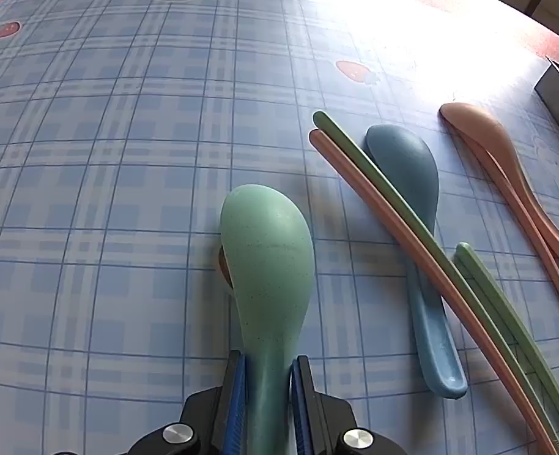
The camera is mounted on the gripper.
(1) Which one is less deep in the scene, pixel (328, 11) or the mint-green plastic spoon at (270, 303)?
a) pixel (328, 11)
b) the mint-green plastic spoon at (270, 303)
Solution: b) the mint-green plastic spoon at (270, 303)
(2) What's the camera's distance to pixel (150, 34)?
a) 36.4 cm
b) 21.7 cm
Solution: b) 21.7 cm
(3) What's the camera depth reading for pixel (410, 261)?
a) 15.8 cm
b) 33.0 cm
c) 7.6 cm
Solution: a) 15.8 cm
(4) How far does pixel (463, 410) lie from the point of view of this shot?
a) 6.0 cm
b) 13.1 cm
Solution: b) 13.1 cm
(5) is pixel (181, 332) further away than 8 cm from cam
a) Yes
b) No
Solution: a) Yes
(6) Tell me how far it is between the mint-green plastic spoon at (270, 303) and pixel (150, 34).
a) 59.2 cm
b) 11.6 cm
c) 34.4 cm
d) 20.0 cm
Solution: d) 20.0 cm
